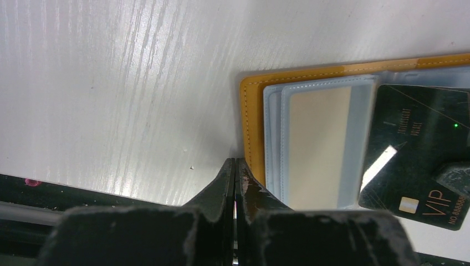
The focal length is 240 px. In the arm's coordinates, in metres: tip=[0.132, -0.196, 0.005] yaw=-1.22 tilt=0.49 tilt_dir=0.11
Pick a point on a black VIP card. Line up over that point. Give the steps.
Black VIP card: pixel (420, 127)
Where the gripper would land: (235, 162)
Offset right in the image ≈ 0.099 m
Offset up in the image ≈ 0.027 m
Image right, in the arm's axes = (cos(yaw), sin(yaw)) = (cos(-1.22), sin(-1.22)) = (0.344, -0.939)
Image up, in the arm's axes = (-sin(yaw), cos(yaw)) = (0.939, 0.344)
Move = offset right * image right + offset up * image up = 0.099 * (0.344, -0.939) + 0.027 * (0.939, 0.344) = (0.059, -0.084) m
New position = tip + move = (0.132, -0.196) + (0.059, -0.084) = (0.191, -0.280) m
Length of the move = sqrt(0.059^2 + (-0.084)^2) = 0.103 m
Already lined up (within 0.02 m)? 0.103 >= 0.02, so no
